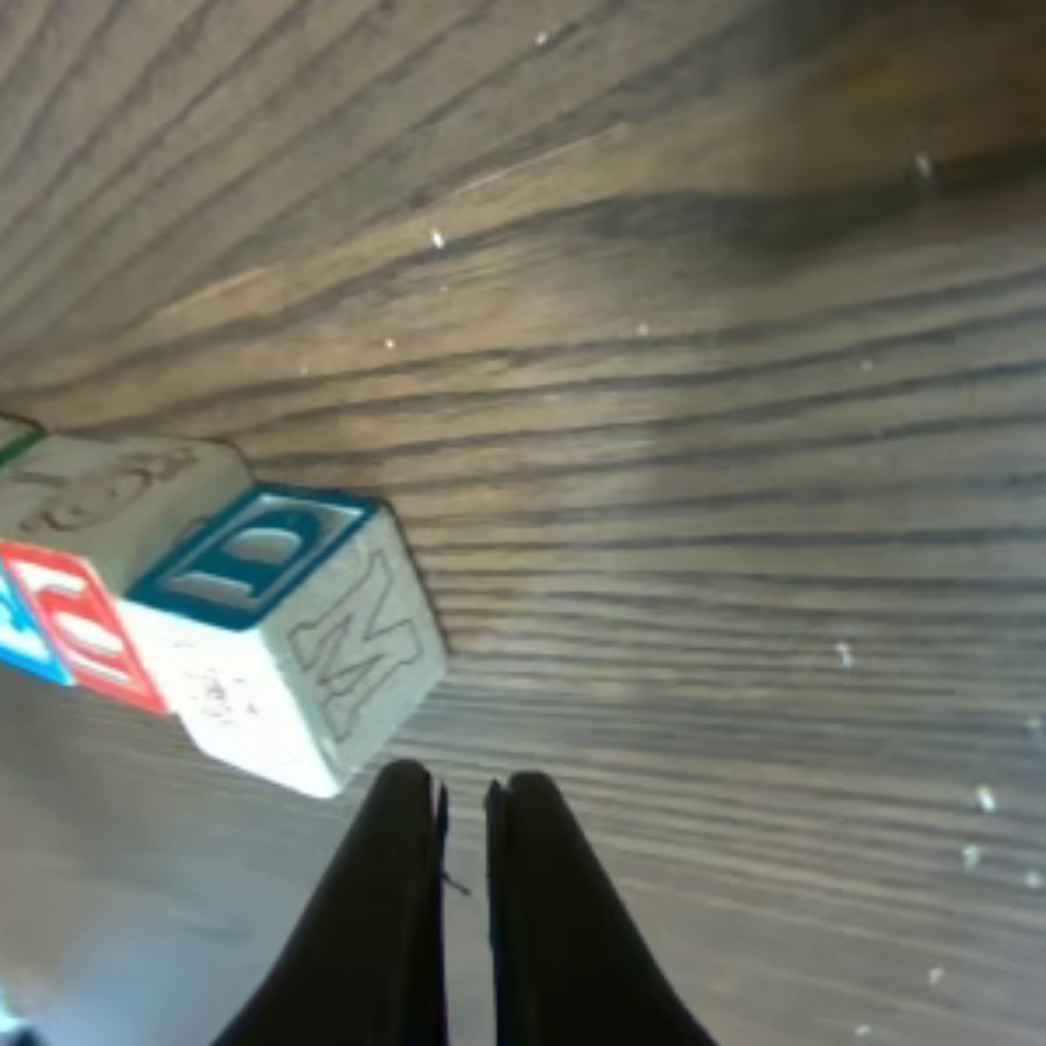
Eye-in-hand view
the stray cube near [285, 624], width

From the image, the width of the stray cube near [285, 624] is estimated at 4.2 cm.

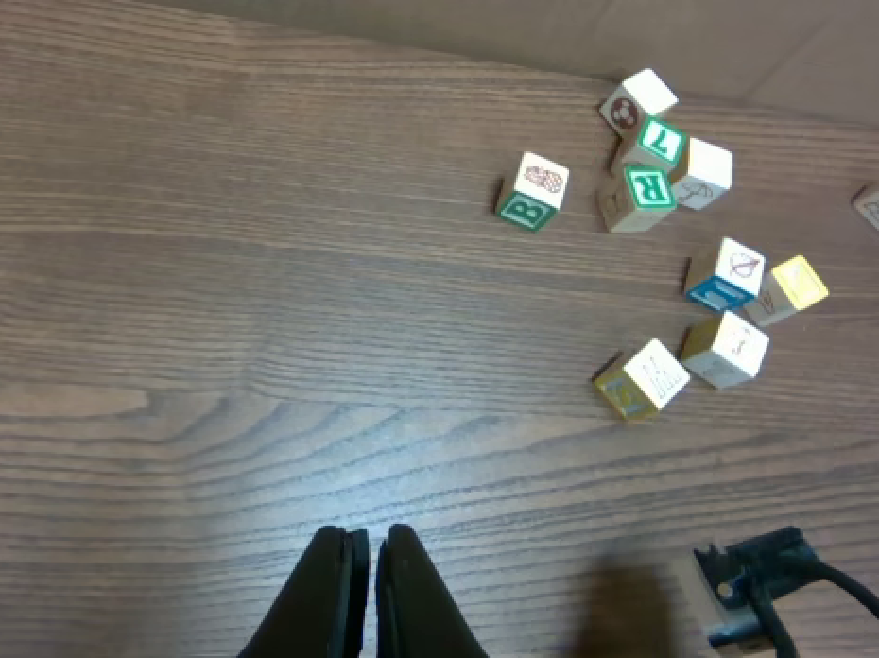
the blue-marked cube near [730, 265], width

From the image, the width of the blue-marked cube near [730, 265] is estimated at 4.3 cm.

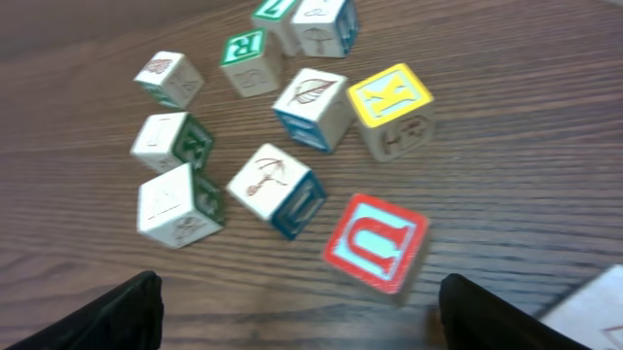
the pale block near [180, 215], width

From the image, the width of the pale block near [180, 215] is estimated at 4.6 cm.

